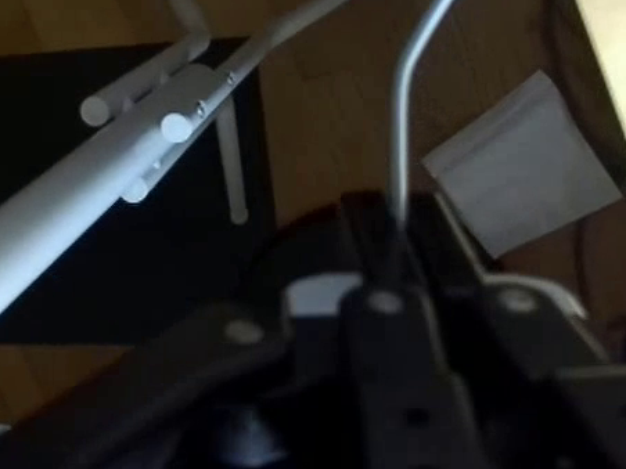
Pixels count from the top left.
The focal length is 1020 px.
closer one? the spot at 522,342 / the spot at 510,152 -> The spot at 522,342 is closer to the camera.
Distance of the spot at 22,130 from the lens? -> Approximately 48.3 inches.
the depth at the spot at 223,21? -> It's about 45.0 inches away.
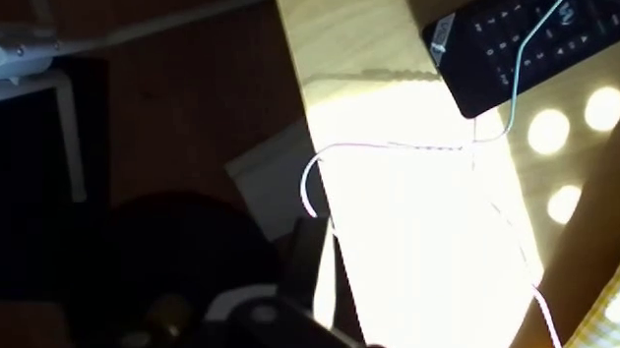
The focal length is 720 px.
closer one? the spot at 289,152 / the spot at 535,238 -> The spot at 535,238 is closer to the camera.
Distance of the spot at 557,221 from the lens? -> Approximately 16.0 inches.
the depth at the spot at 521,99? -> It's about 15.4 inches away.
